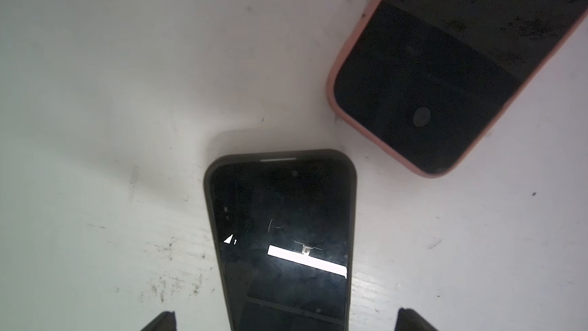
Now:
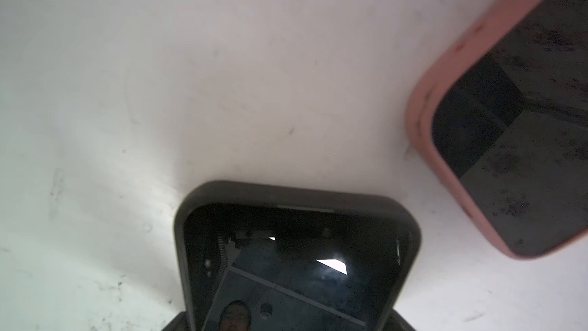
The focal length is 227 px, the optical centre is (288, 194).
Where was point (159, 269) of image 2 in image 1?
[195, 229]
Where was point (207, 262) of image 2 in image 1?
[225, 208]
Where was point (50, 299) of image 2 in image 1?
[127, 264]
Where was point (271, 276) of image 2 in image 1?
[265, 217]
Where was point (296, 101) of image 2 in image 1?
[261, 101]
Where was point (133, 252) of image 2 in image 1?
[178, 218]
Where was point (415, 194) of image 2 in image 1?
[351, 146]
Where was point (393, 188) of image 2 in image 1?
[334, 144]
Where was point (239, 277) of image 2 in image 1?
[245, 220]
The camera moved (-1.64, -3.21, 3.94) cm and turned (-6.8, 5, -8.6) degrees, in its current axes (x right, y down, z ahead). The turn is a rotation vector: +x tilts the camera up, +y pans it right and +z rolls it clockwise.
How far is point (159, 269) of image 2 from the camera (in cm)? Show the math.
Same point in image 1: (195, 229)
Lens distortion: small
Corrected for the turn = (195, 229) rotated by (6.8, -5, 8.6) degrees = (169, 187)
Shift in y = 187 - 269 = -82 px
Pixels from centre = 187 - 194 = -7 px
Depth = (focal length * move down - pixels from centre * move ahead) / shift = (227 * (-3.21) - (-7) * 3.94) / (-82) = (-728.67 - (-27.58)) / (-82) = -701.09 / (-82) = 8.5 cm
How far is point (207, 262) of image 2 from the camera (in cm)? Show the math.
Same point in image 1: (225, 208)
Lens distortion: small
Corrected for the turn = (225, 208) rotated by (6.8, -5, 8.6) degrees = (204, 170)
Shift in y = 170 - 262 = -92 px
Pixels from centre = 170 - 194 = -24 px
Depth = (focal length * move down - pixels from centre * move ahead) / shift = (227 * (-3.21) - (-24) * 3.94) / (-92) = (-728.67 - (-94.56)) / (-92) = -634.11 / (-92) = 6.9 cm
